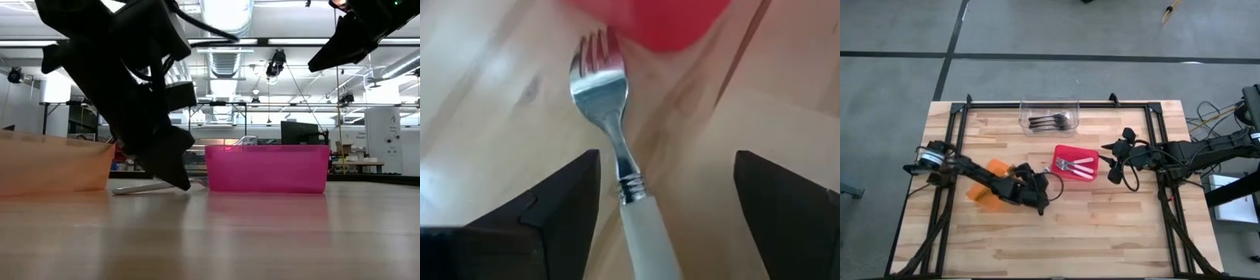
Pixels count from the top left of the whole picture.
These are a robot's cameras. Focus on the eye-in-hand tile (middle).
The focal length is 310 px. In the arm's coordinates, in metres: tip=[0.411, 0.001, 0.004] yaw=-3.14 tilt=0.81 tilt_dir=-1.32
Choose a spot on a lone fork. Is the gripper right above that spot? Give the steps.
Lone fork: at (621, 164)
Spot straight below the gripper: (674, 170)
Gap right in the picture ≈ -0.020 m
Gap up in the picture ≈ 0.003 m
Picture right, in the arm's axes = (cos(yaw), sin(yaw)) = (cos(-3.14), sin(-3.14)) = (-1.000, -0.002)
Picture up, in the arm's axes = (-sin(yaw), cos(yaw)) = (0.002, -1.000)
Move = gap right × picture right + gap up × picture up = -0.020 × (-1.000, -0.002) + 0.003 × (0.002, -1.000) = (0.020, -0.003) m
Goal = tip + move = (0.411, 0.001) + (0.020, -0.003) = (0.431, -0.002) m
Length of the move = √(0.020² + (-0.003)²) = 0.02022 m
Lined up (within 0.02 m)? 0.02022 ≥ 0.02, so no
